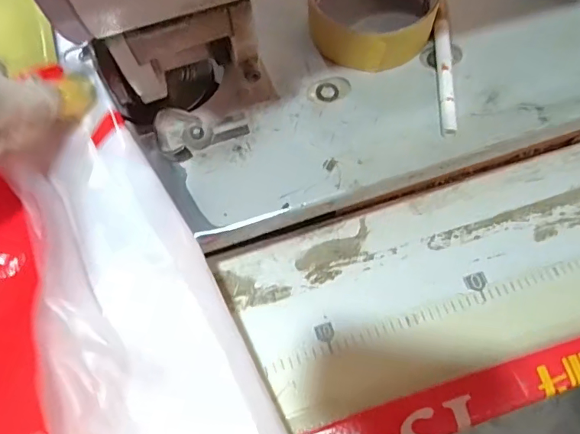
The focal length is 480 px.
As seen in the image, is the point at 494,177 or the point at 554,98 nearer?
the point at 554,98

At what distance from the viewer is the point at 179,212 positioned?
27.0 cm

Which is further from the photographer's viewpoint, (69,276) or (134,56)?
(69,276)

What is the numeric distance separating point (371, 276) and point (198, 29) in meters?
0.175

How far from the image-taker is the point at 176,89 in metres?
0.309

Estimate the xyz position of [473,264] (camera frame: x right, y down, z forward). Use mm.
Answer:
(118, 31, 304)

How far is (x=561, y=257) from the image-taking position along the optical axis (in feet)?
0.991

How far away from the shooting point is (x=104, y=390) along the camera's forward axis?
248mm

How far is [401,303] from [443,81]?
138 millimetres

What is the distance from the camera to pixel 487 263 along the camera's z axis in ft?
0.994

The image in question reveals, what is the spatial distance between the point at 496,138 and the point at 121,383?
9.78 inches

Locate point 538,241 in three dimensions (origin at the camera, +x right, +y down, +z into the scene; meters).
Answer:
(0.162, 0.016, 0.308)

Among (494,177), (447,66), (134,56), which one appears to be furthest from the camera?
(494,177)

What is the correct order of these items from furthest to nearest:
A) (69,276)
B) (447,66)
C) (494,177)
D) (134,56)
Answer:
(494,177) → (447,66) → (69,276) → (134,56)

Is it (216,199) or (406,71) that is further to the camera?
(406,71)

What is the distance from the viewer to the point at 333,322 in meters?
0.293

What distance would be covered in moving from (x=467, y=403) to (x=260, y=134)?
196 millimetres

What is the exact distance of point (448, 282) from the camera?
29.9 centimetres

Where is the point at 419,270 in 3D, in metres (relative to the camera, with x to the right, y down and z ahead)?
(0.082, 0.034, 0.303)

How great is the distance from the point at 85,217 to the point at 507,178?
27.2 cm

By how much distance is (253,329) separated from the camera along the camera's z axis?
294 millimetres

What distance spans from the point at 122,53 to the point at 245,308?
159 mm

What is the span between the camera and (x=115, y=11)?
20.0 centimetres
